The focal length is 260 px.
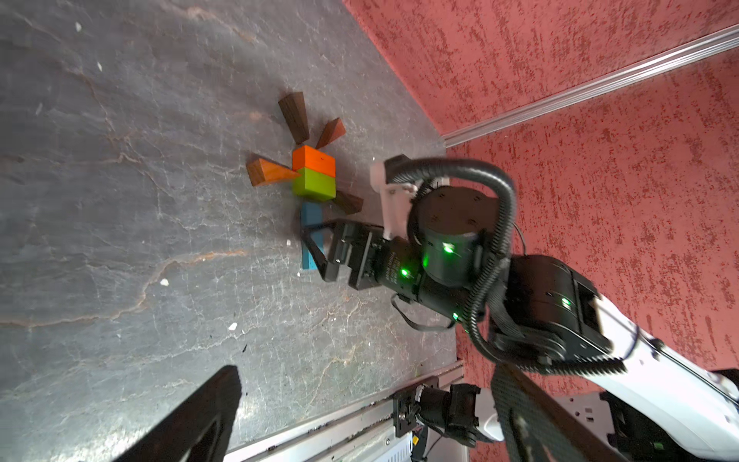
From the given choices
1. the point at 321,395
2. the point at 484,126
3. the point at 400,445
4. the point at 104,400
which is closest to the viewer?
the point at 104,400

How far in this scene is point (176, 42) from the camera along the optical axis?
27.4cm

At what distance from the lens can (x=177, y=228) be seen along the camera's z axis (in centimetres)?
25.3

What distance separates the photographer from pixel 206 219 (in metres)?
0.276

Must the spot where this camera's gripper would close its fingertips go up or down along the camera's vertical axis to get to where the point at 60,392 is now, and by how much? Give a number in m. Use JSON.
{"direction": "down", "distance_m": 0.058}

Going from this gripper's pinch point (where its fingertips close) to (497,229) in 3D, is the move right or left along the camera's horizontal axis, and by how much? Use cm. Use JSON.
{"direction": "right", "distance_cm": 8.9}

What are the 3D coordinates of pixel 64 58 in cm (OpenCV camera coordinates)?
(-24.1, -12.7, 20.6)

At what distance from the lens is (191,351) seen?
249 mm

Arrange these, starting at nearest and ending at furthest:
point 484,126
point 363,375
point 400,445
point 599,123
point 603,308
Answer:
point 603,308 < point 363,375 < point 400,445 < point 599,123 < point 484,126

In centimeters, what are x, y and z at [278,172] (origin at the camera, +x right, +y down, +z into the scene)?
(-10.9, -6.6, 32.1)

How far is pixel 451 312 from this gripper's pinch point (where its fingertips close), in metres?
0.168

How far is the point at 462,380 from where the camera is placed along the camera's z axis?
0.804 metres

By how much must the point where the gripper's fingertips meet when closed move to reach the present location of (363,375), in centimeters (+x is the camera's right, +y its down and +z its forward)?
(-0.6, 18.3, 34.8)

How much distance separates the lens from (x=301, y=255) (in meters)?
0.370

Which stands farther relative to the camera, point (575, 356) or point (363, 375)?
point (363, 375)

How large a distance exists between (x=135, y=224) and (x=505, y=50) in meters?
0.826

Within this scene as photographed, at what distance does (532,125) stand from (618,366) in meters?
0.845

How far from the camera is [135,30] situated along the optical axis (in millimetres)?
247

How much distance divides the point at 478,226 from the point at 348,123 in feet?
1.271

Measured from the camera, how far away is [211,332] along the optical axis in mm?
265

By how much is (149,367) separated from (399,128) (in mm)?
642

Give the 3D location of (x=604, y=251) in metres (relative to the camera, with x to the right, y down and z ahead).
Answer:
(0.621, 0.056, 0.676)

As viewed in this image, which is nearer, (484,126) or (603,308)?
(603,308)

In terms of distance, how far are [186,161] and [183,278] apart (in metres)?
0.112

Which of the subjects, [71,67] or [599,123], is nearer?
[71,67]

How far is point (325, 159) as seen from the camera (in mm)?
392

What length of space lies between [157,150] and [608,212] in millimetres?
951
